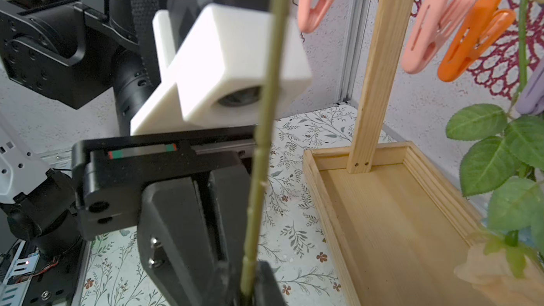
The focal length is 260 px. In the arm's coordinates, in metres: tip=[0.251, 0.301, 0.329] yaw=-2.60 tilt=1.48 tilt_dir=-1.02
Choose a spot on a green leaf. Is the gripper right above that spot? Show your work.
Green leaf: at (479, 121)
Spot straight below the gripper: below the picture
Offset right in the picture ≈ 0.227 m
Offset up in the picture ≈ 0.167 m
Picture right, in the arm's axes = (cos(yaw), sin(yaw)) = (cos(-2.60), sin(-2.60)) = (-0.857, -0.516)
Picture up, in the arm's axes = (-sin(yaw), cos(yaw)) = (0.516, -0.857)
Move = offset right × picture right + offset up × picture up = 0.227 × (-0.857, -0.516) + 0.167 × (0.516, -0.857) = (-0.108, -0.260) m
Goal = tip + move = (0.251, 0.301) + (-0.108, -0.260) = (0.143, 0.041) m
Distance to move = √((-0.108)² + (-0.260)²) = 0.282 m
Lined up (within 0.02 m)? 0.282 ≥ 0.02, so no
